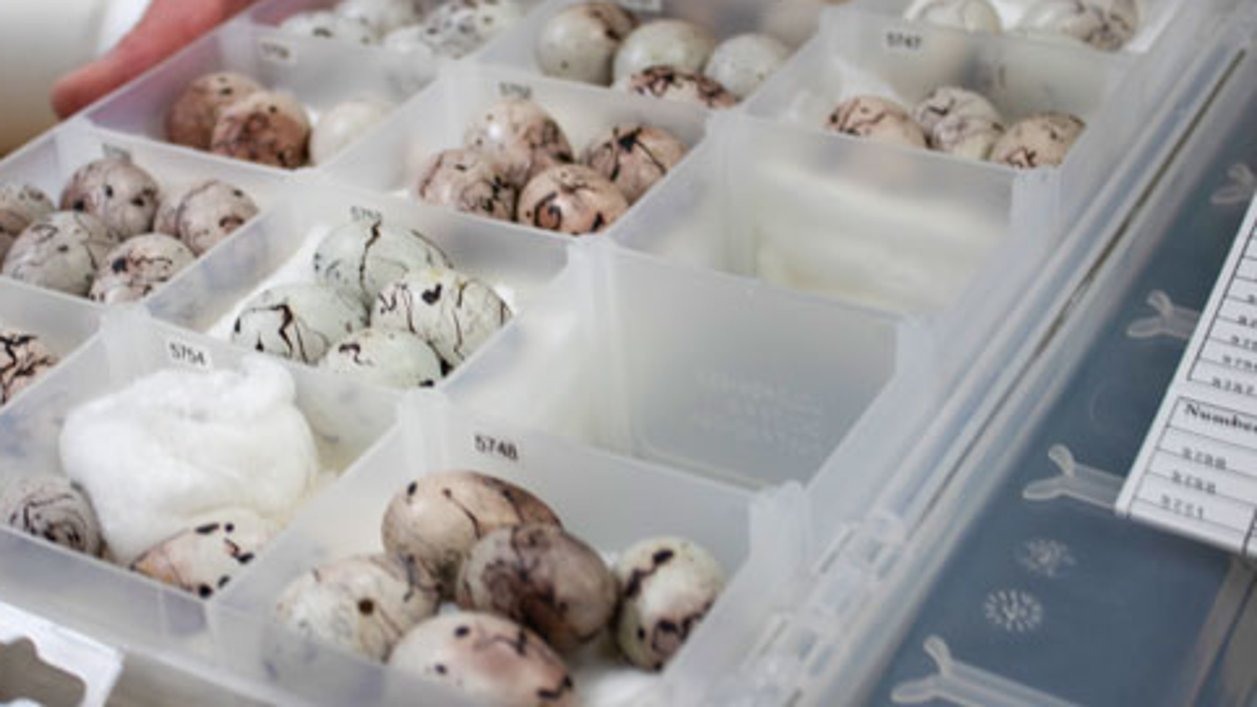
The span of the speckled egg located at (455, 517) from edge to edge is 0.015 meters.
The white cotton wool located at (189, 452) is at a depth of 0.302 meters.
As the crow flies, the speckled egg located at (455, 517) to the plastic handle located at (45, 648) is 0.050 meters.
